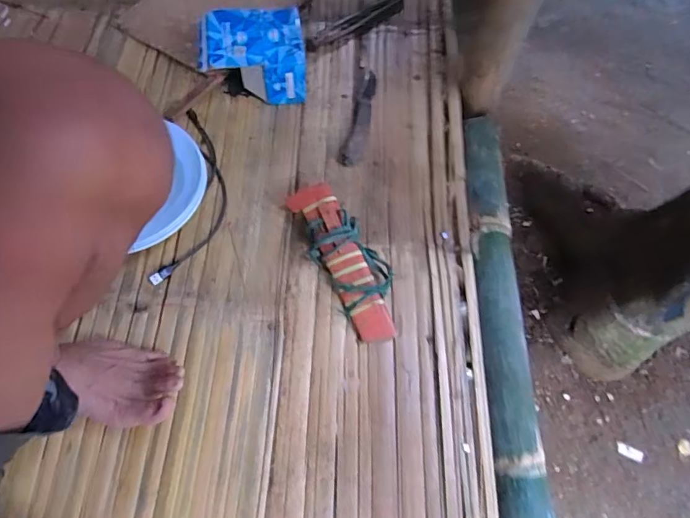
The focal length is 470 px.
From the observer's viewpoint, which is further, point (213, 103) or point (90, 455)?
point (213, 103)

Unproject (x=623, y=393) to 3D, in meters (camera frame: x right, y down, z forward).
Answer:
(0.782, 0.377, 1.320)

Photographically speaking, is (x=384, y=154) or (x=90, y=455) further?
(x=384, y=154)

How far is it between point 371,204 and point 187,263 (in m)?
0.274

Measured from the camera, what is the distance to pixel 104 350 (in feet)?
1.799

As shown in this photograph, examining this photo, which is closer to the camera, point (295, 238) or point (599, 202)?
point (295, 238)

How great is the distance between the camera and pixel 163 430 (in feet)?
1.772

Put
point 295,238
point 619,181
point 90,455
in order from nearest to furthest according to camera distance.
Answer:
point 90,455 < point 295,238 < point 619,181

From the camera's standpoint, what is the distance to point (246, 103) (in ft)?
2.525

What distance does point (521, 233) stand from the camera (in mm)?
1524

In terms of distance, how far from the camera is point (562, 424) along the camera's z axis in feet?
4.197

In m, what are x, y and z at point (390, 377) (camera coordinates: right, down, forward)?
(0.056, 0.147, 0.582)

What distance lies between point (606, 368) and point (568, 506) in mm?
373

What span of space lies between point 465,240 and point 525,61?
1390 mm

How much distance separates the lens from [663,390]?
1.338 m

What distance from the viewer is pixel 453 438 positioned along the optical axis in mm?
551

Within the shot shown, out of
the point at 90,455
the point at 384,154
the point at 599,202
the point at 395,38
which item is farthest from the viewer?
the point at 599,202

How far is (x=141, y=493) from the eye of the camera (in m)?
0.517

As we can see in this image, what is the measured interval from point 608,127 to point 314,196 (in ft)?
4.955

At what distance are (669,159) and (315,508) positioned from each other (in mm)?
1772

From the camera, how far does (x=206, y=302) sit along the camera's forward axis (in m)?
0.616

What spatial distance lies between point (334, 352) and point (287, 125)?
0.381 m

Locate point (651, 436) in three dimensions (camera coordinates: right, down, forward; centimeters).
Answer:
(84.8, 49.1, 130.1)
